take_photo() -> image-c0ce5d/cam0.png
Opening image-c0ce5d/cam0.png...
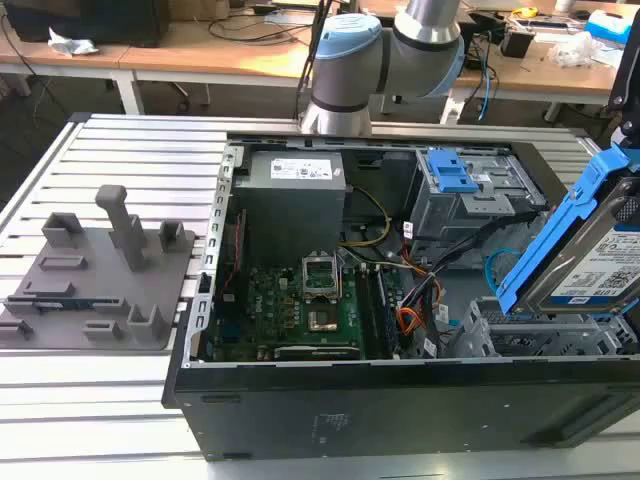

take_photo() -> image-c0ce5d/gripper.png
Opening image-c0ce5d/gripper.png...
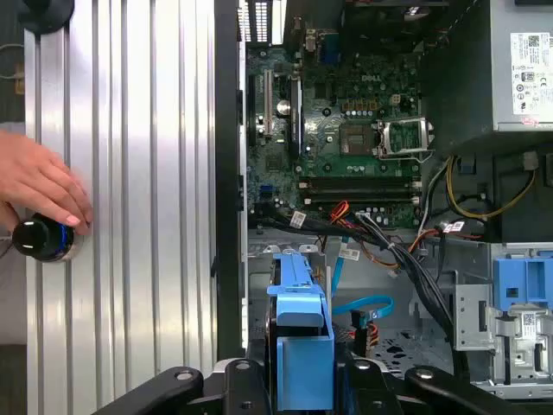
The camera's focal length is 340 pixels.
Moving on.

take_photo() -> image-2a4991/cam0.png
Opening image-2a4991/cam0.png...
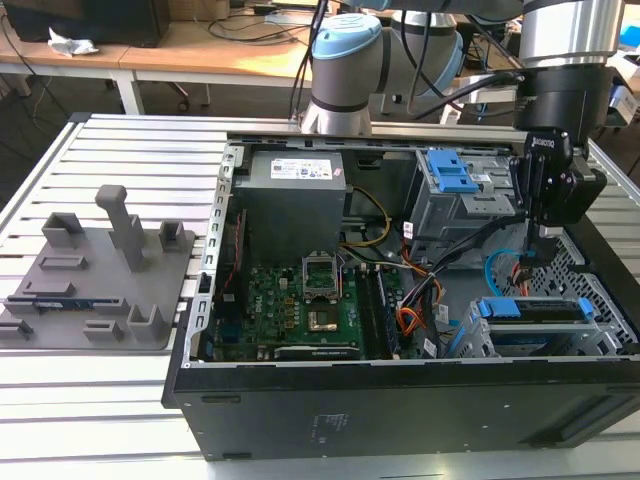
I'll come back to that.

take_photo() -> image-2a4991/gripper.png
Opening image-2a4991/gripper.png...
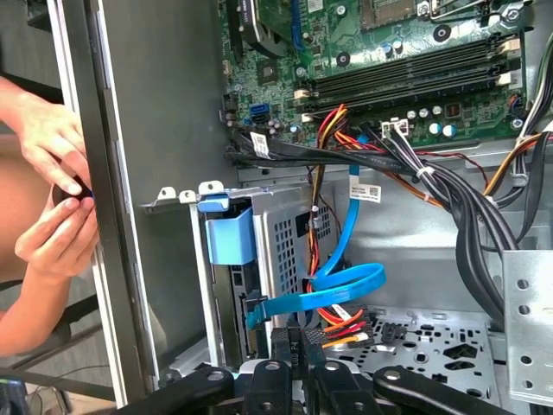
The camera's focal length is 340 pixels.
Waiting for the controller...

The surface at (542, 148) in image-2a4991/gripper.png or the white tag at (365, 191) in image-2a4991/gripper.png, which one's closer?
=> The surface at (542, 148) in image-2a4991/gripper.png is closer to the camera.
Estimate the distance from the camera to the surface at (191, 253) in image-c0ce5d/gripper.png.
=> I'd say 46.9 cm.
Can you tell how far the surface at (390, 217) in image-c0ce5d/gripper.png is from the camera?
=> Roughly 45.6 cm from the viewpoint.
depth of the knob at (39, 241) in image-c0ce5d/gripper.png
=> About 41.7 cm.
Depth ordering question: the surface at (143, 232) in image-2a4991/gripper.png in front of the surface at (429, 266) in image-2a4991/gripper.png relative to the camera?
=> Yes.
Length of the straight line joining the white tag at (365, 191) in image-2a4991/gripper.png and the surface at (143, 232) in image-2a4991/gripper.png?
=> That's roughly 15.9 cm.
